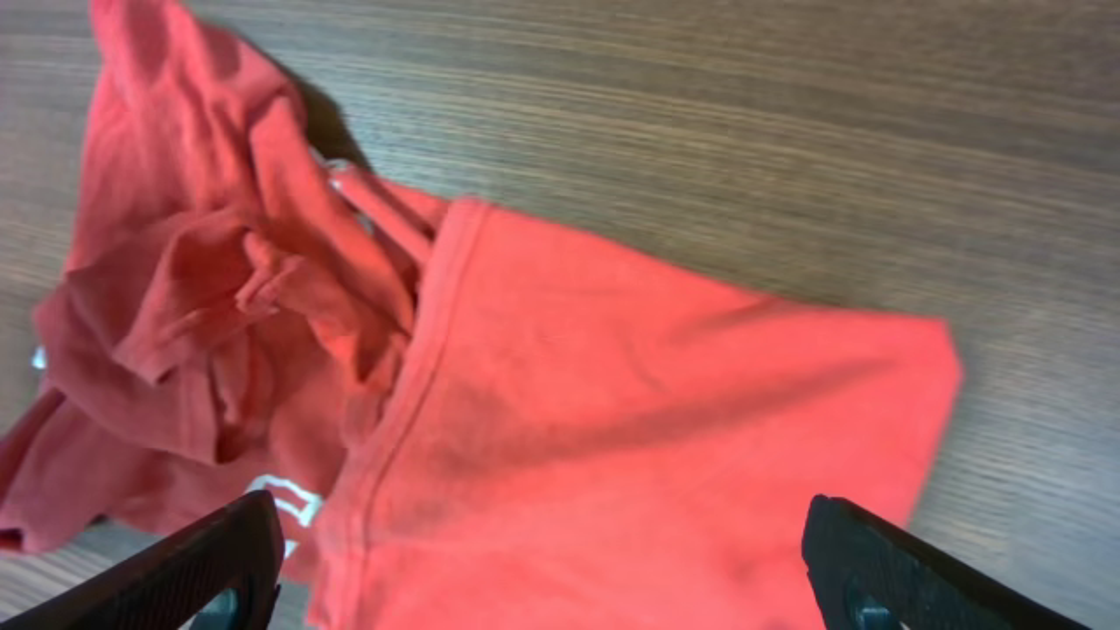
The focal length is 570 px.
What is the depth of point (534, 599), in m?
0.236
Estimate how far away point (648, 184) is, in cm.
23.6
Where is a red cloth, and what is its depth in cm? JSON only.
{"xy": [562, 419], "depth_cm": 23.5}
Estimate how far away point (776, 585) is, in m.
0.219
